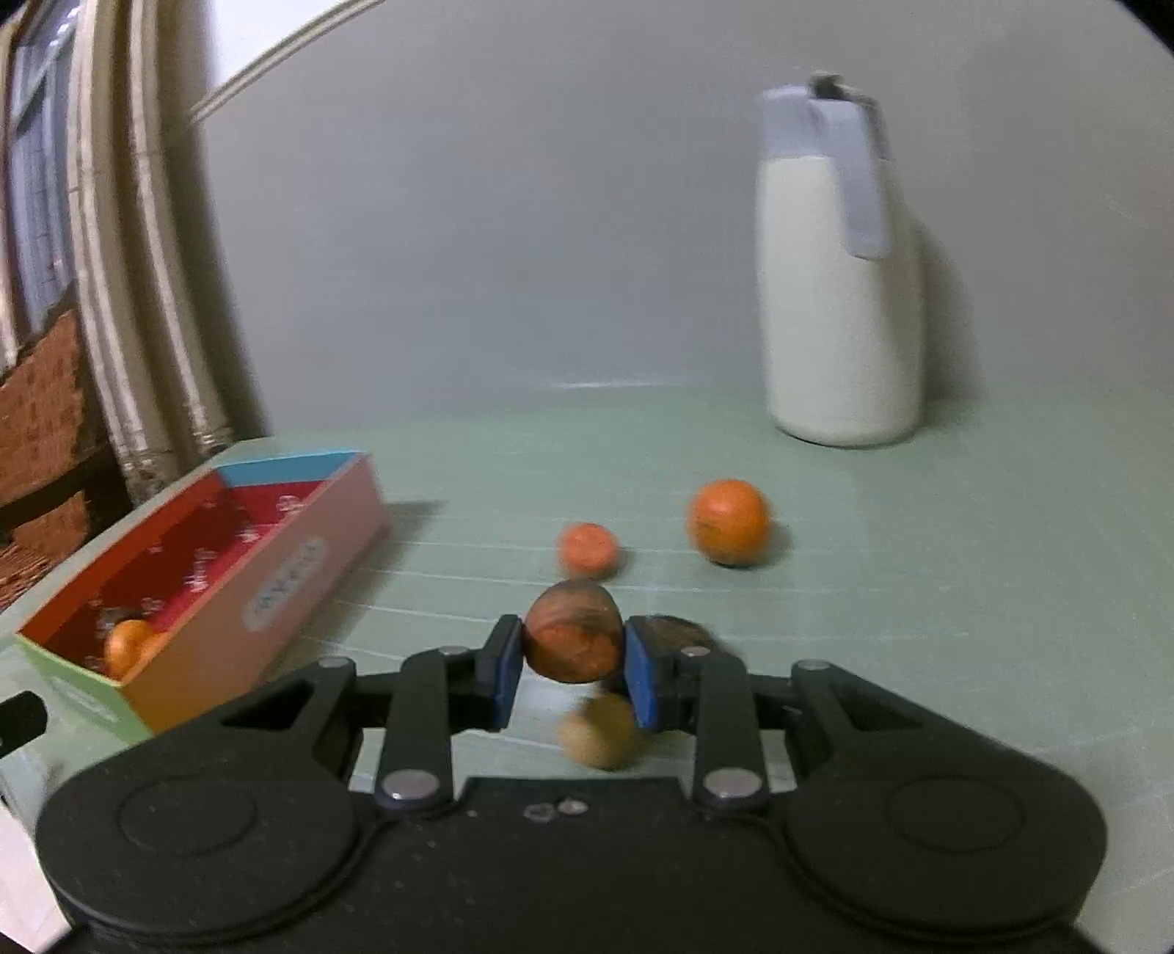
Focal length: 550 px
Q1. What depth does the camera see the bruised orange-red fruit at (x=572, y=641) at? Give it in mm.
A1. 127 mm

Q2. What depth does the camera see the white thermos jug at (x=821, y=359) at? Give it in mm.
A2. 345 mm

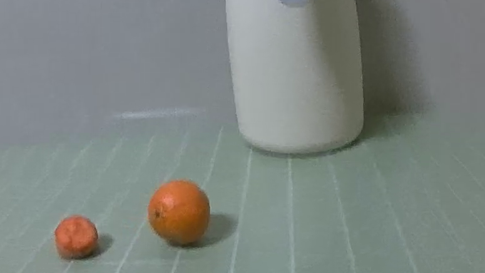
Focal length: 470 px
Q3. What depth does the camera see the orange at (x=177, y=208) at? Give it in mm.
A3. 296 mm

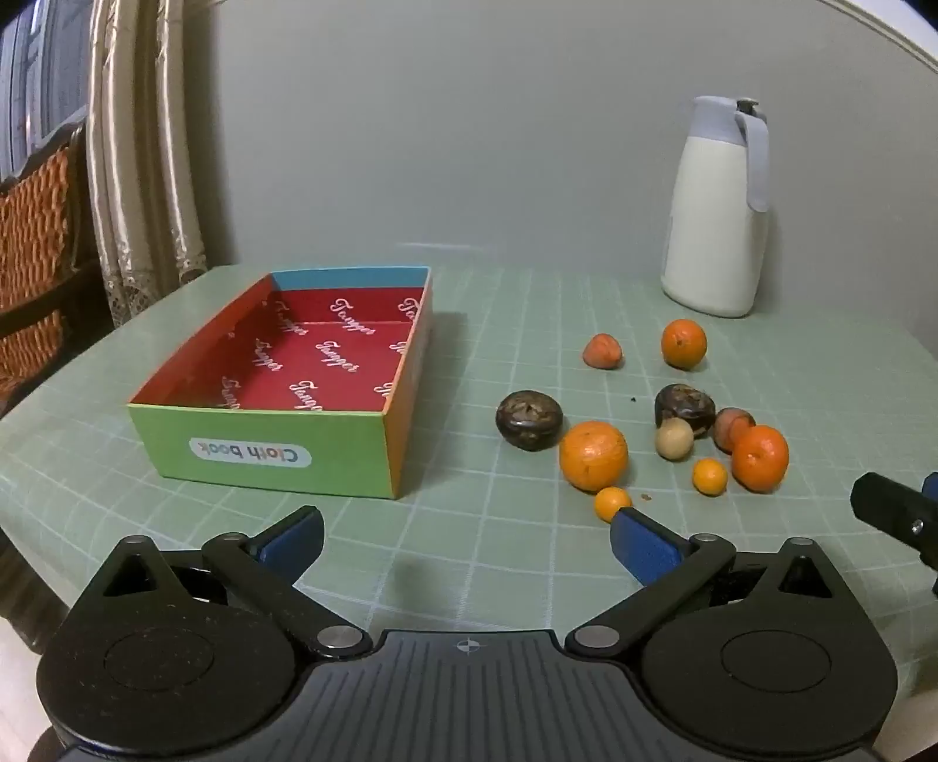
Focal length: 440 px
Q4. What depth does the camera see the box at (x=294, y=390) at? Give it in mm.
A4. 323 mm

